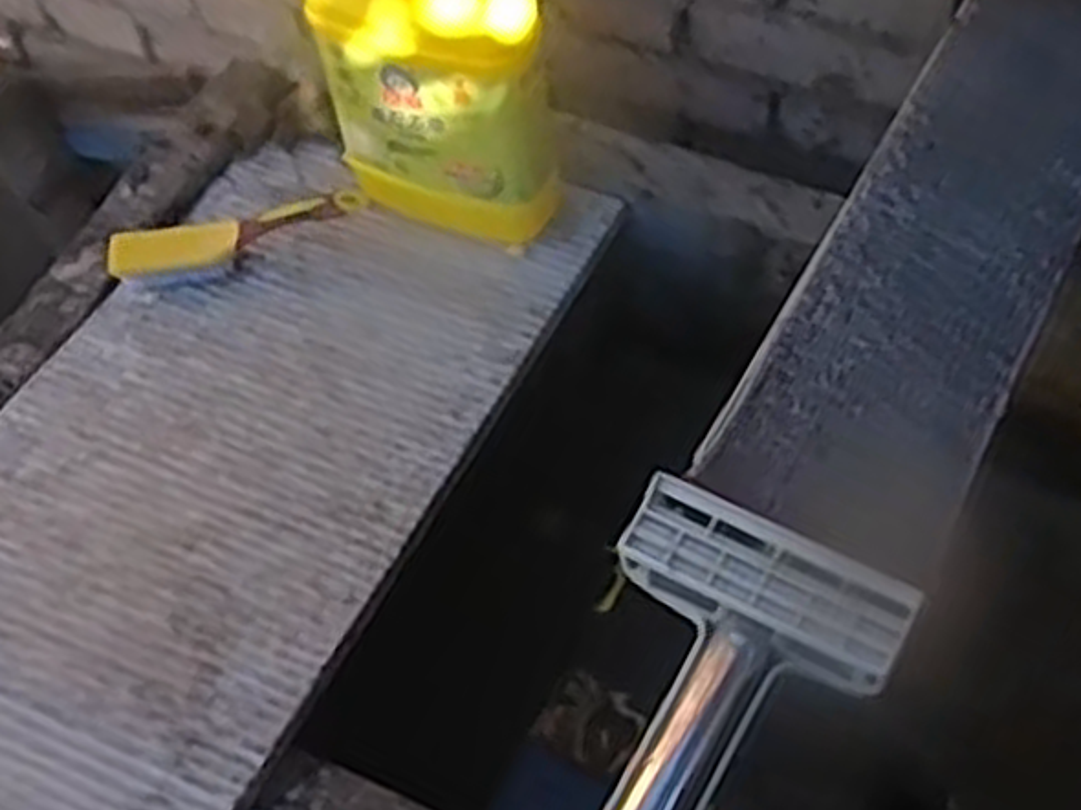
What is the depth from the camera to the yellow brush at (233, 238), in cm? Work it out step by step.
Opposite edges: (106, 254), (366, 204)
Real span across the line of sight ~ 17.8 cm
Span in the image = sqrt((366 - 106)**2 + (254 - 204)**2) = 265 px
Focal length ~ 1330 px
Depth = focal length * real span / span in the image = 1330 * 17.8 / 265 = 89.3 cm
